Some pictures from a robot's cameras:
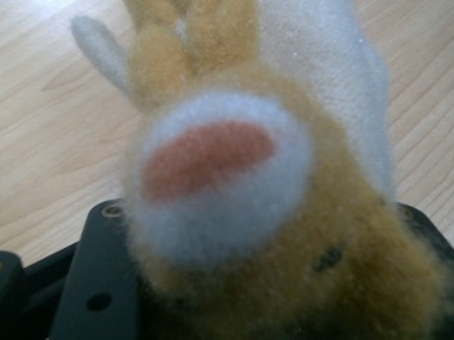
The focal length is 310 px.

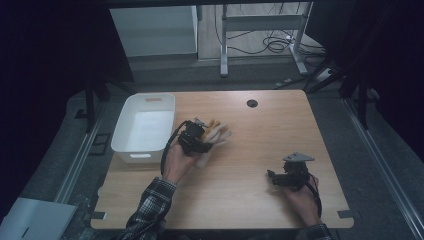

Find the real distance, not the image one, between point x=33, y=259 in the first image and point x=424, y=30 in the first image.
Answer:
30.2 centimeters
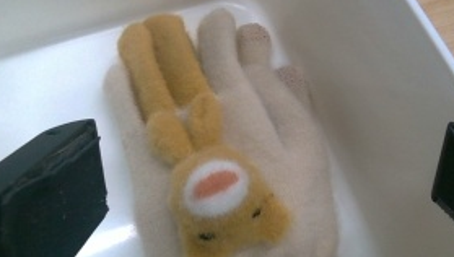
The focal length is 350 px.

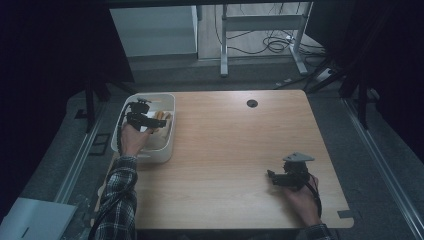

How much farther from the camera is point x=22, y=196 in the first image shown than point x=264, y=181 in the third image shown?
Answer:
5.0 centimeters
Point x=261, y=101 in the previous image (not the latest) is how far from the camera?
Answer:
16.1 centimeters
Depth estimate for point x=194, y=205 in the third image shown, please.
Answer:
11.5 centimeters
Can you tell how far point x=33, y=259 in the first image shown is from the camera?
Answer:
16.8 centimeters
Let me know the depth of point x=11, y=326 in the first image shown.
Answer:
5.9 centimeters
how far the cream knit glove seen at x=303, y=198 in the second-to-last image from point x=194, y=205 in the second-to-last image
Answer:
4.5 centimeters
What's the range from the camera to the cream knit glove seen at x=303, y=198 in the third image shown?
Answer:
13.6 centimeters
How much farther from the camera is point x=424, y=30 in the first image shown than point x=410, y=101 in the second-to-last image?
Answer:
10.2 centimeters
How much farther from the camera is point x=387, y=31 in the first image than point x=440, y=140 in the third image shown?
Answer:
10.9 centimeters
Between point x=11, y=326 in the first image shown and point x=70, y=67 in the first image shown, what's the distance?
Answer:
18.8 centimeters
